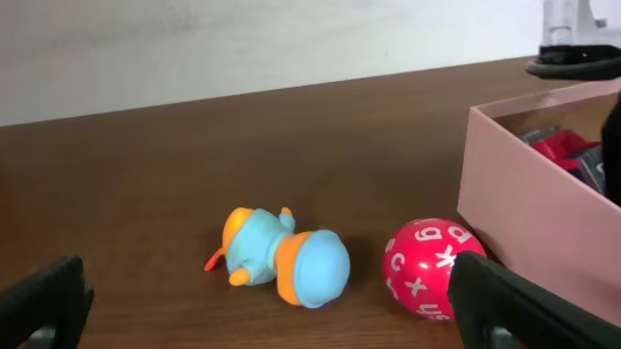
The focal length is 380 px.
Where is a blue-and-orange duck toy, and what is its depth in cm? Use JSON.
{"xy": [304, 259], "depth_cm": 25.3}
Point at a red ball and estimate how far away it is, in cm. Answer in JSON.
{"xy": [424, 247], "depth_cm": 23.7}
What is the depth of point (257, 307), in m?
0.280
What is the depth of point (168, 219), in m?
0.381
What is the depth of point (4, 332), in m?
0.066
